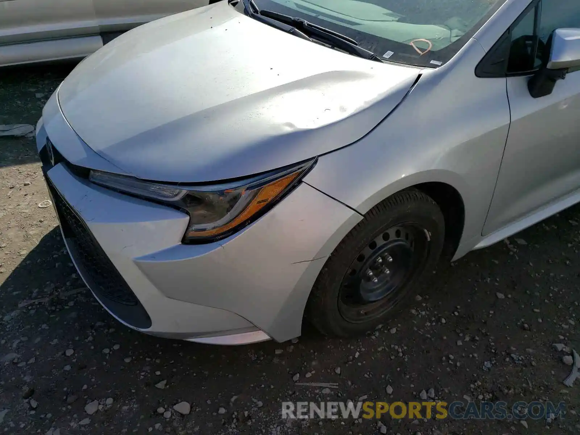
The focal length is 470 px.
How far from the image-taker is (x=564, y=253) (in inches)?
110

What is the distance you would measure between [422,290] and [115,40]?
7.04 ft

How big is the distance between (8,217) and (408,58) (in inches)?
100

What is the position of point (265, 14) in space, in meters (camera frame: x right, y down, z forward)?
(-0.13, -1.07, 2.49)

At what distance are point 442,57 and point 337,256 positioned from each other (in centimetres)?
92

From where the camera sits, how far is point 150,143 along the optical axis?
174 centimetres

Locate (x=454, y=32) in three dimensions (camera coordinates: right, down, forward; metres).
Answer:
(0.69, -0.78, 2.00)

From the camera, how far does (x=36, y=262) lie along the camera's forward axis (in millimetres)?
2619

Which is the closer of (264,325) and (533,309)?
(264,325)

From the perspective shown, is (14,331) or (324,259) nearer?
(324,259)

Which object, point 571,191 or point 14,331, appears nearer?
point 14,331

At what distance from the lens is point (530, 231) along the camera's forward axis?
2.97m

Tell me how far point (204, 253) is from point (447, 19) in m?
1.46

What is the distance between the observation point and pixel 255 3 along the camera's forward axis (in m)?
2.62

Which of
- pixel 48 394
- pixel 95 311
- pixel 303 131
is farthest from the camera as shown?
pixel 95 311

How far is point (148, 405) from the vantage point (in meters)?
1.97

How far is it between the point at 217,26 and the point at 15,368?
1886mm

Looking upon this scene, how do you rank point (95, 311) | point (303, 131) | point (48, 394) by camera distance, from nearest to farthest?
point (303, 131), point (48, 394), point (95, 311)

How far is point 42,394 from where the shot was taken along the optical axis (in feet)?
6.53

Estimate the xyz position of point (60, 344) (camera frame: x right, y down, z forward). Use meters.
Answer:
(-1.06, 0.59, 2.19)

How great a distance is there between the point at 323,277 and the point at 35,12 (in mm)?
3802

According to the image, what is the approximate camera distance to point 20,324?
228 centimetres
